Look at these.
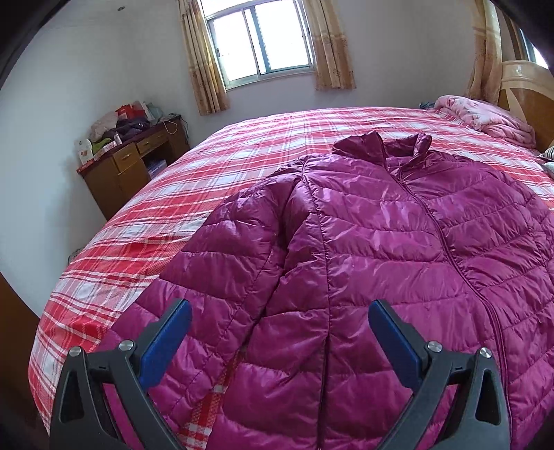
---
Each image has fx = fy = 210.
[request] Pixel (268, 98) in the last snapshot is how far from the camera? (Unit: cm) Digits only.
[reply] 181.0
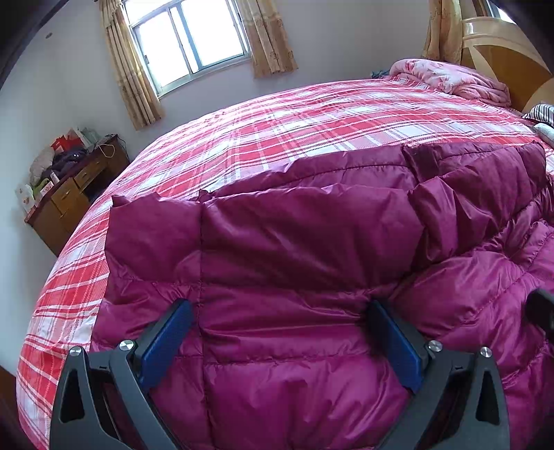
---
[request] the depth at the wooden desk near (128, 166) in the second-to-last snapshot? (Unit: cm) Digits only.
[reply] 135.0
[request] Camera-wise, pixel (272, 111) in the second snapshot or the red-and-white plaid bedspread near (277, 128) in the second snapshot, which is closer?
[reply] red-and-white plaid bedspread near (277, 128) in the second snapshot
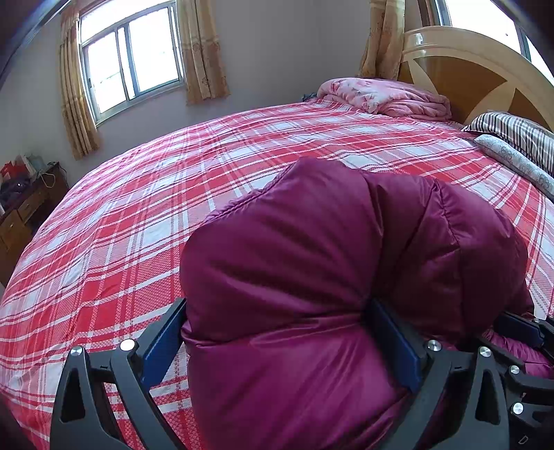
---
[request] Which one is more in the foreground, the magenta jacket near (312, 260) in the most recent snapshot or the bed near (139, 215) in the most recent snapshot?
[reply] magenta jacket
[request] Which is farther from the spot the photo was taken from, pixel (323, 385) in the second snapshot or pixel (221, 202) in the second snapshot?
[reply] pixel (221, 202) in the second snapshot
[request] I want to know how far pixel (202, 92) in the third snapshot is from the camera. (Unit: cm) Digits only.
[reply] 134.5
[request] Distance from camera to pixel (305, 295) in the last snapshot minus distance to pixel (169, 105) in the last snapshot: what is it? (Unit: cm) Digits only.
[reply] -132.0
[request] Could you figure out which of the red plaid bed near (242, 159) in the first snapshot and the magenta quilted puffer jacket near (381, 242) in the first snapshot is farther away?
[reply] red plaid bed
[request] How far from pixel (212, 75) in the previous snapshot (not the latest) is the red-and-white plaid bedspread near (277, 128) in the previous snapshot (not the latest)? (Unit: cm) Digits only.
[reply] 172.3
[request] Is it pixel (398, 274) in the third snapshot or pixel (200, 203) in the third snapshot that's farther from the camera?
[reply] pixel (200, 203) in the third snapshot
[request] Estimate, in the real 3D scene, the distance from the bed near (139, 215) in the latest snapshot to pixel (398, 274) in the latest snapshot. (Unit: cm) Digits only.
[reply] 33.8
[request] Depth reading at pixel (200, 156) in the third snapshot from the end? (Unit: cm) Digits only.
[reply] 69.0
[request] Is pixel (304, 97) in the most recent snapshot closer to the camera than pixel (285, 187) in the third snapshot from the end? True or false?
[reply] false
